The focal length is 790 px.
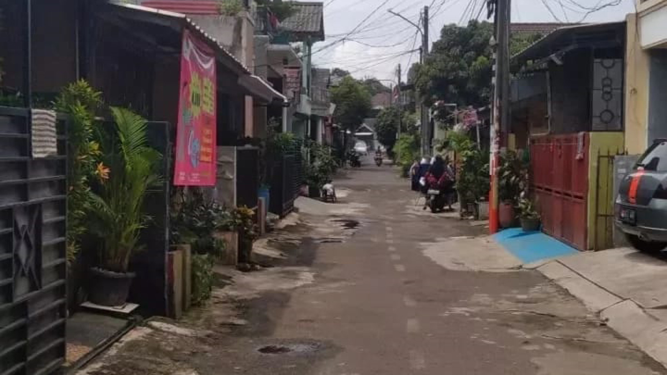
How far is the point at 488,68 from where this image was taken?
31.8 meters

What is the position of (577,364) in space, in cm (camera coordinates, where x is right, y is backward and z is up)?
(209, -677, -152)

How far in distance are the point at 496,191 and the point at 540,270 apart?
4.81 metres

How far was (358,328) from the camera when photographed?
8172 mm

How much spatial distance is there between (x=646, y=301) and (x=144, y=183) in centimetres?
550

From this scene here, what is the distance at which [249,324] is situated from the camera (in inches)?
331

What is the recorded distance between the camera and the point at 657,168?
35.3 feet

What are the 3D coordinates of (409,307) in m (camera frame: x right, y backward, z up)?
(0.90, -9.39, -1.43)

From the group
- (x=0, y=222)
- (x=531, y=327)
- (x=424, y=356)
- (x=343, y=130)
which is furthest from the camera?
(x=343, y=130)

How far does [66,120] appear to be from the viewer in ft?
19.1

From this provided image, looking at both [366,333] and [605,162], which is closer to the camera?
[366,333]

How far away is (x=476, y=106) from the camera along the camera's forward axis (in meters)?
33.1

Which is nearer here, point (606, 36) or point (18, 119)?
point (18, 119)

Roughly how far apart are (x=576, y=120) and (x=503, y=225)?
337 cm

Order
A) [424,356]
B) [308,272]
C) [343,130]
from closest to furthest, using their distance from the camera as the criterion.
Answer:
[424,356] → [308,272] → [343,130]

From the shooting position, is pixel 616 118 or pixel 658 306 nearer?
pixel 658 306

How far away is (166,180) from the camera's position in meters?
7.93

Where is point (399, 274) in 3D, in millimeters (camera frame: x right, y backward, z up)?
(1016, -12188, -1339)

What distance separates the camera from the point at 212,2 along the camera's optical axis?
18.5m

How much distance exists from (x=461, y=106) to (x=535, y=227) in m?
17.9

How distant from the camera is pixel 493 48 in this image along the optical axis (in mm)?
17625

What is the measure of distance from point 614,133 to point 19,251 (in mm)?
10161

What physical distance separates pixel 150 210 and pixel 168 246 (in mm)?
409
